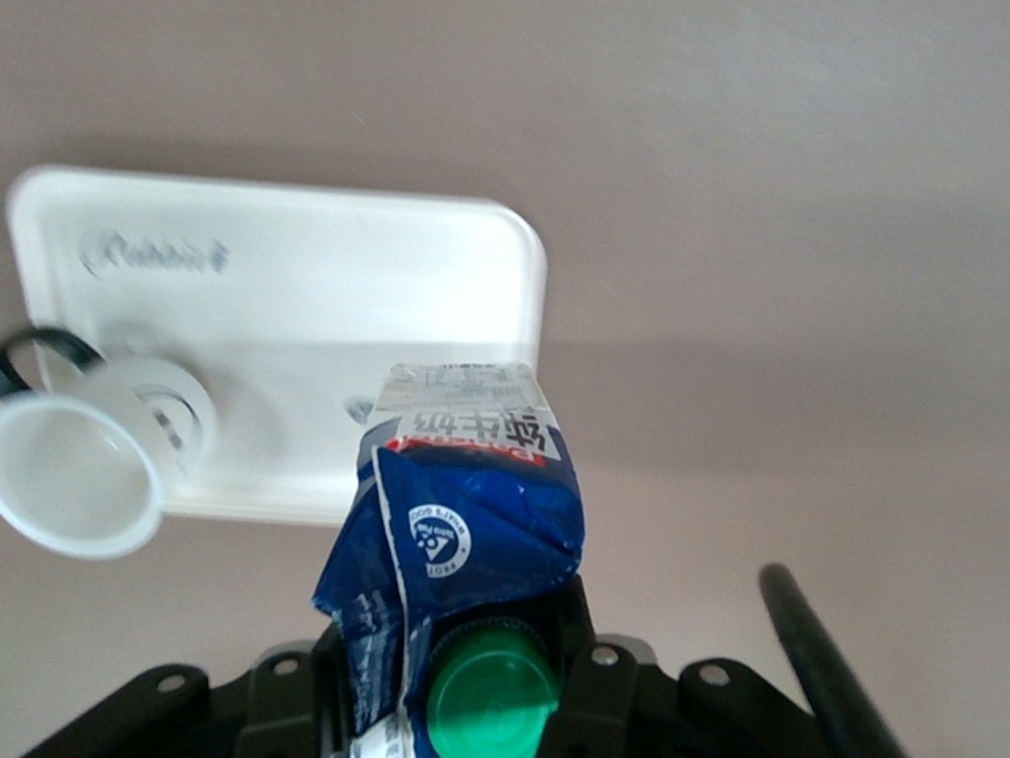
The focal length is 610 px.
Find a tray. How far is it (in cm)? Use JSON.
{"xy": [289, 296], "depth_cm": 37.4}
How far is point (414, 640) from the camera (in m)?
0.129
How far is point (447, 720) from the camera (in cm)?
12.5
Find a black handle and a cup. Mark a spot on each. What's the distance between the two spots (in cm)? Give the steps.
Black handle: pixel (54, 338), depth ≈ 36.7 cm
Cup: pixel (97, 450), depth ≈ 36.2 cm
Difference in the image plane ≈ 7.4 cm
Depth difference = 36.7 - 36.2 = 0.5 cm
Total distance = sqrt(difference in the image plane^2 + depth difference^2) = sqrt(7.4^2 + 0.5^2) = 7.4 cm
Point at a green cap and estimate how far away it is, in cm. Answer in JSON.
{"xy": [493, 695], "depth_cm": 12.6}
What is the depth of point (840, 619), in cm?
47.6
